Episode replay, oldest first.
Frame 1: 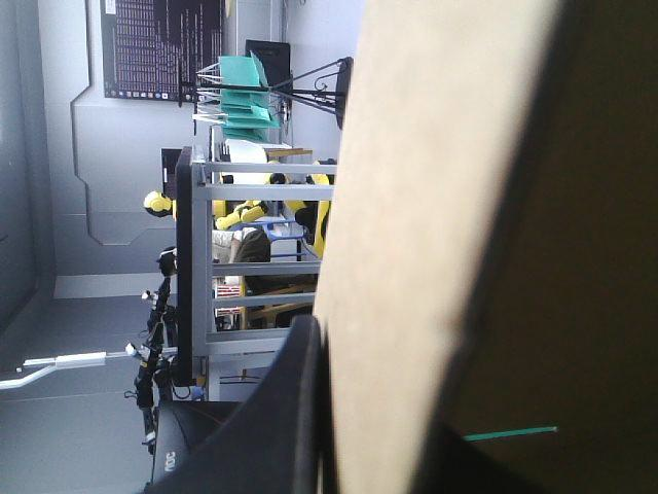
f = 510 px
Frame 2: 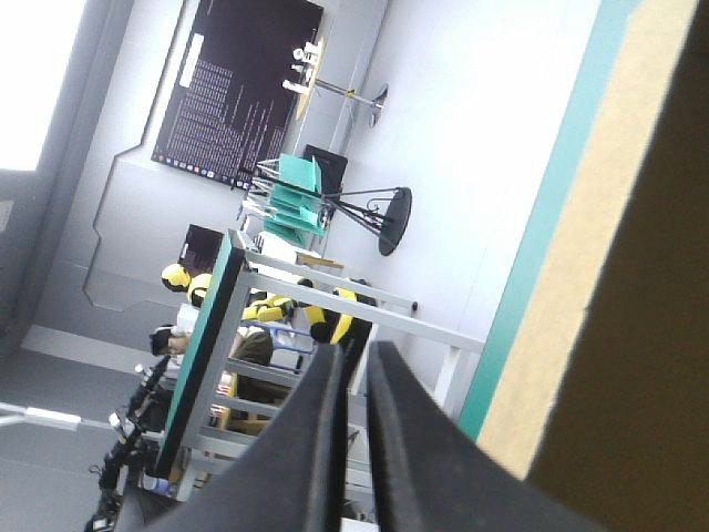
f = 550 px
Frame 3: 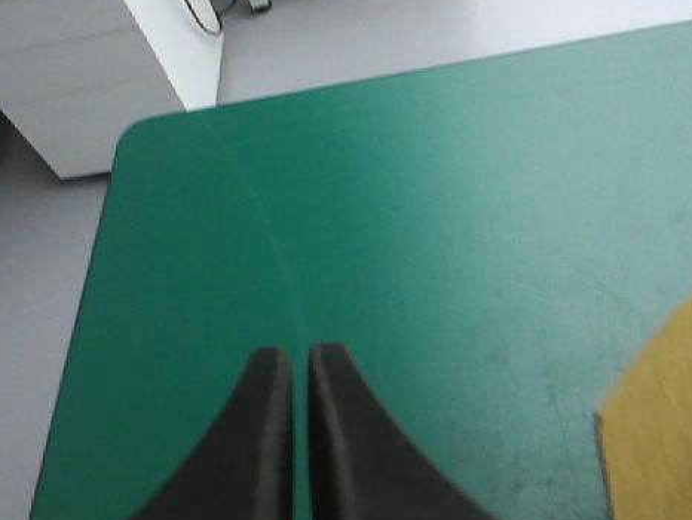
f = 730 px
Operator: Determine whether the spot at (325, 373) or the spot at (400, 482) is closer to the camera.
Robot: The nearer one is the spot at (400, 482).
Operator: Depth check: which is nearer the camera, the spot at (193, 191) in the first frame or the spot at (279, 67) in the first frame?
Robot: I'd say the spot at (193, 191) in the first frame.
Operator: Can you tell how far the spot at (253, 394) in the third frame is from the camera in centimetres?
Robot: Its depth is about 10 cm.
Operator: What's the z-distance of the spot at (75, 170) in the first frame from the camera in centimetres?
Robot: I'd say 557 cm.
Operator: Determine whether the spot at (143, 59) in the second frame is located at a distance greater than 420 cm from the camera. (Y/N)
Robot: Y
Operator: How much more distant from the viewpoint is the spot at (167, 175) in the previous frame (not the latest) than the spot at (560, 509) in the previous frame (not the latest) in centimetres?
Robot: The gap is 570 cm.
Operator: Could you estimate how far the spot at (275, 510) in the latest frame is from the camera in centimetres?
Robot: I'd estimate 8 cm.
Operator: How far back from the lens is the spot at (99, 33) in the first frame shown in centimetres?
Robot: Estimated at 535 cm.
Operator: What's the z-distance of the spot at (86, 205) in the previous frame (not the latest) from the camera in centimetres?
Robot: Around 568 cm.
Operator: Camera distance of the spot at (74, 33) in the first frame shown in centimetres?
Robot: Approximately 532 cm.
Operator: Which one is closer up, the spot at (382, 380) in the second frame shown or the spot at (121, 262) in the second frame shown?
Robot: Looks like the spot at (382, 380) in the second frame shown.
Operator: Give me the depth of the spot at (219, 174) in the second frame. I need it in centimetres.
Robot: Close to 587 cm.
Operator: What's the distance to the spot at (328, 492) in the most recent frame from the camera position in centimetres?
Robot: Depth: 9 cm.
